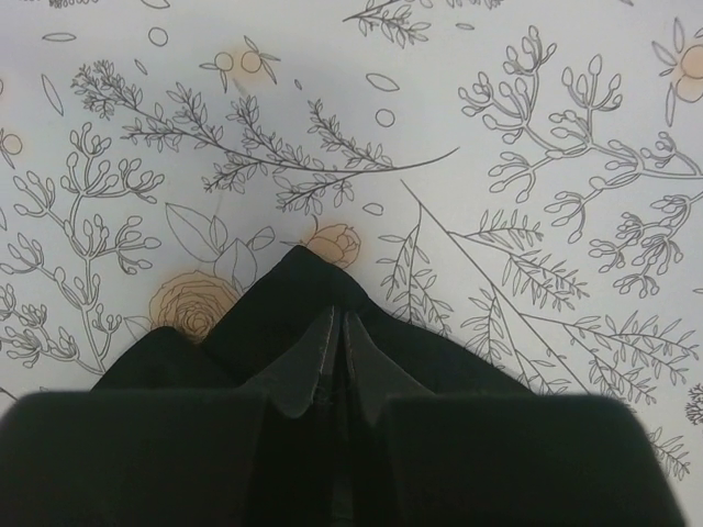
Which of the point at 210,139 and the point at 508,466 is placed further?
the point at 210,139

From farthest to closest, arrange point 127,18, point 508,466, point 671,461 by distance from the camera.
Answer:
point 671,461 → point 127,18 → point 508,466

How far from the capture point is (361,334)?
116 millimetres

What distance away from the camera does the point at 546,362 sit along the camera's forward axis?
0.518ft

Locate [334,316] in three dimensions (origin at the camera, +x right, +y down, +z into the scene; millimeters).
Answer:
(-3, 16, 136)

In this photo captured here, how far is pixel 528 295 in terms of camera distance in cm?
15.3

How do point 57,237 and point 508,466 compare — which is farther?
point 57,237

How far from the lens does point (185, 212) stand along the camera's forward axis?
0.15 meters

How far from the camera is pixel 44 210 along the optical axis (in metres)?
0.15

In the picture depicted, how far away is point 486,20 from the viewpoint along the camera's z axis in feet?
0.45

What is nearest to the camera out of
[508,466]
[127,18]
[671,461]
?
[508,466]

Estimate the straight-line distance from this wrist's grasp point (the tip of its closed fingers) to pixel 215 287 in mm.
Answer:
46

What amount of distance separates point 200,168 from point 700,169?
0.17 meters

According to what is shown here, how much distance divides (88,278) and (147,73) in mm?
76

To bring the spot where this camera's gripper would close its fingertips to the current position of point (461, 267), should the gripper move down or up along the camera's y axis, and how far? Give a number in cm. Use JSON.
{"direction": "up", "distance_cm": 1.8}

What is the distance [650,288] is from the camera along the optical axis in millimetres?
152

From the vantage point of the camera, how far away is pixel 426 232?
150 mm

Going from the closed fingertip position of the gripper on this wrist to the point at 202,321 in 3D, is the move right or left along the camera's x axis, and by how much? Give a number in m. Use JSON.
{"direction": "left", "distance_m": 0.050}

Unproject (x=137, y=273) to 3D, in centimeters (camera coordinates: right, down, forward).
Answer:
(-7.4, 0.2, 15.5)

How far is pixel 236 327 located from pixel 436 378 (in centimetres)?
7.4

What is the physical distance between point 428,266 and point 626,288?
71 millimetres

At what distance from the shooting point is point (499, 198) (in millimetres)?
147

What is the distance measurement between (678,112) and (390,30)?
0.323 feet

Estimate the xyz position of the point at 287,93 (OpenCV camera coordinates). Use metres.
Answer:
(-0.018, -0.058, 0.142)

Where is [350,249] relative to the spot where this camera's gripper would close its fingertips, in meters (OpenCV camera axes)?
(0.004, -0.024, 0.002)

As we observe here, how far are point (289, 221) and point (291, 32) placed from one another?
0.06m
